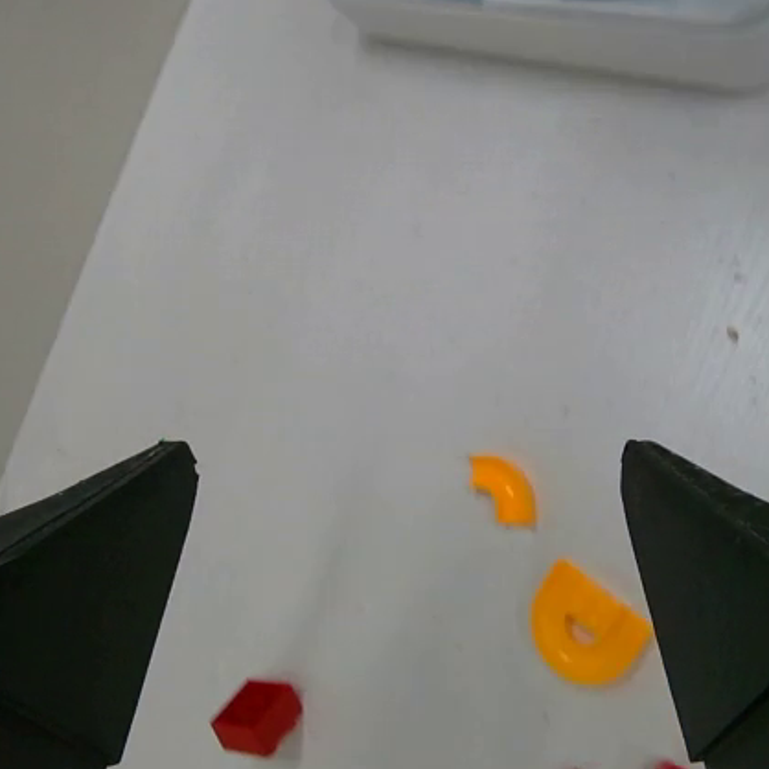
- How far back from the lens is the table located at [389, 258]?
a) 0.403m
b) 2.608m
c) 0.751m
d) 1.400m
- a
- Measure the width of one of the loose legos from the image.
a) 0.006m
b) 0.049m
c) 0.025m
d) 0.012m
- b
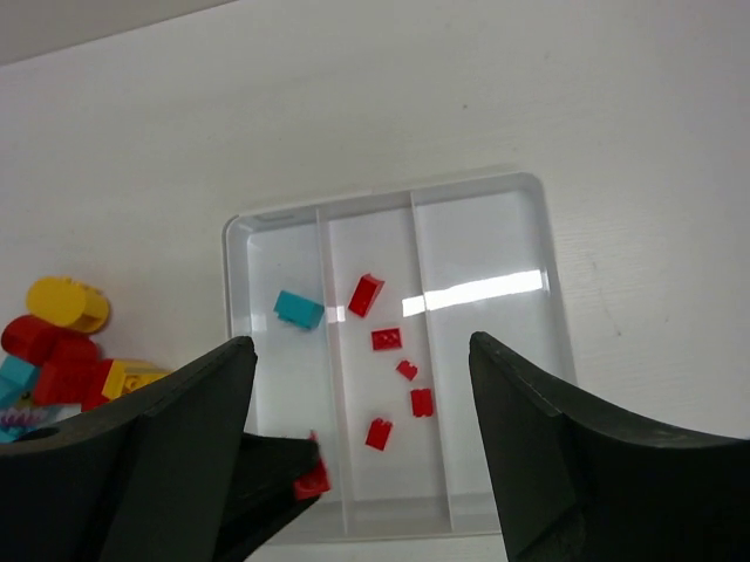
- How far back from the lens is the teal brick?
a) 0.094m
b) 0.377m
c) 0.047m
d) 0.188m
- b
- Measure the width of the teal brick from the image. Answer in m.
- 0.024m
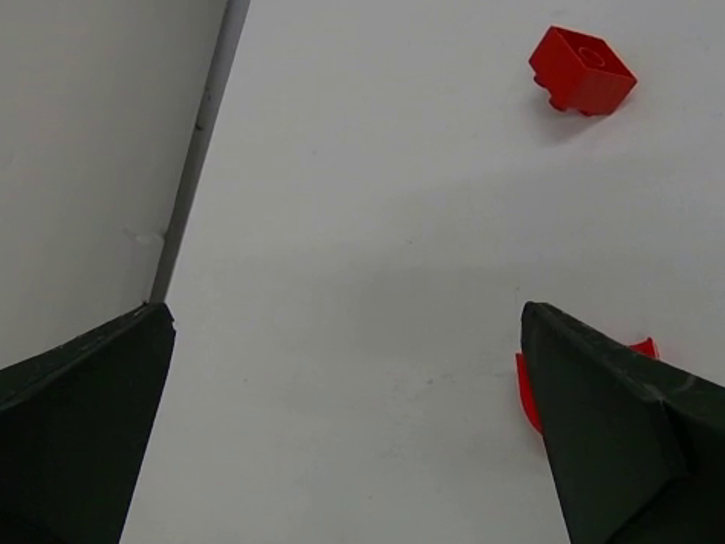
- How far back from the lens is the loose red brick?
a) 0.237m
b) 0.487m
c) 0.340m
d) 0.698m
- a
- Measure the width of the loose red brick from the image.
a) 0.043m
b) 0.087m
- a
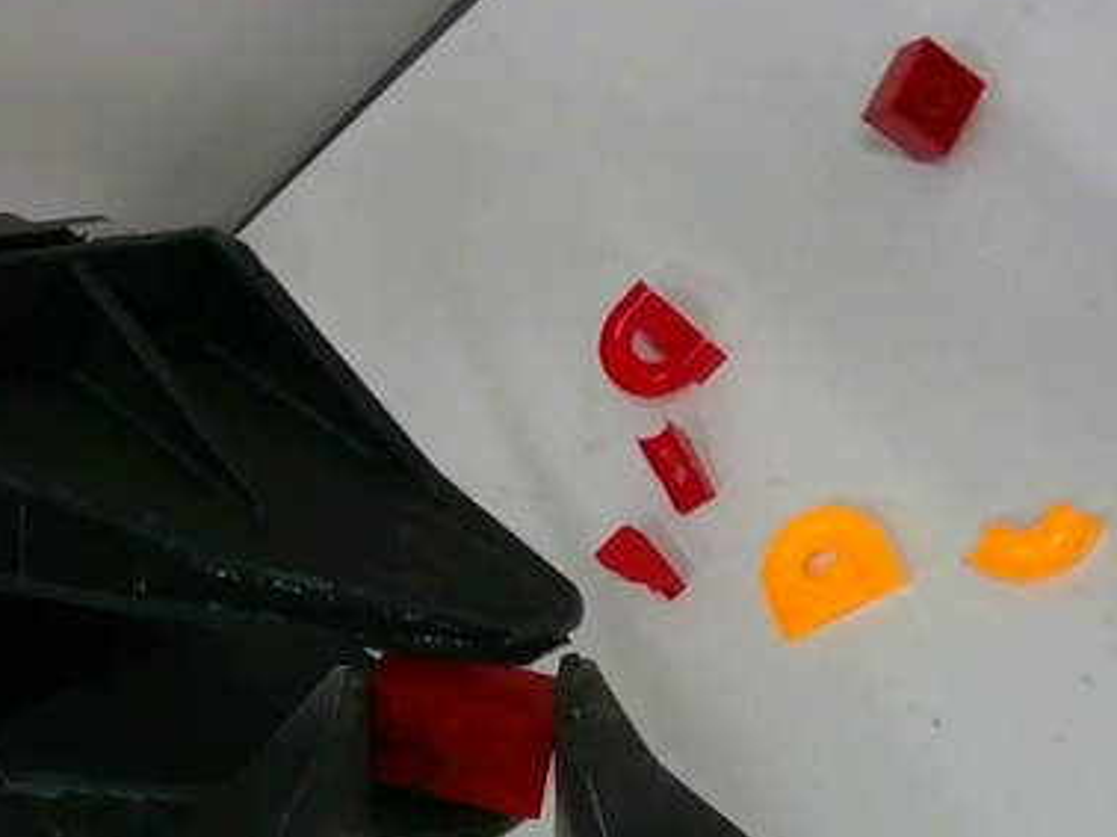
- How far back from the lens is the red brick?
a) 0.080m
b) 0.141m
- b
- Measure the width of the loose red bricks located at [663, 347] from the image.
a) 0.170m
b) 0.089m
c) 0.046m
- c
